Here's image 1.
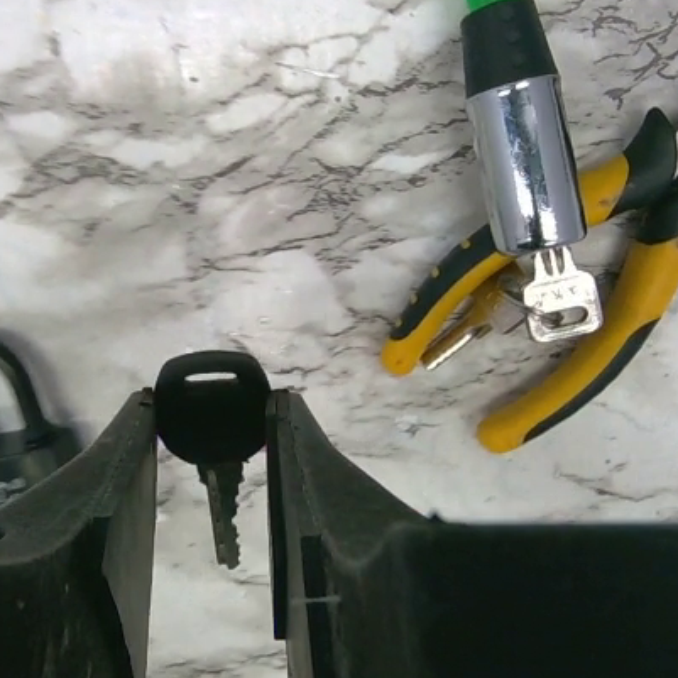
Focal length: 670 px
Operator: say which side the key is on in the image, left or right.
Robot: right
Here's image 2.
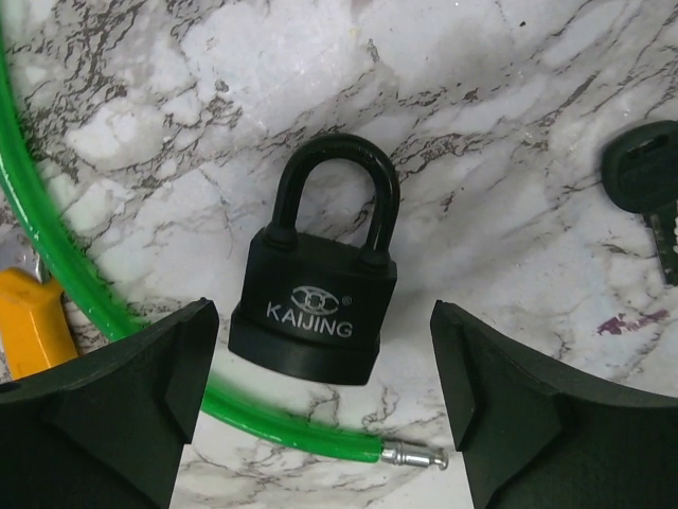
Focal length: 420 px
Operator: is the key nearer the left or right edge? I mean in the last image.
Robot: right
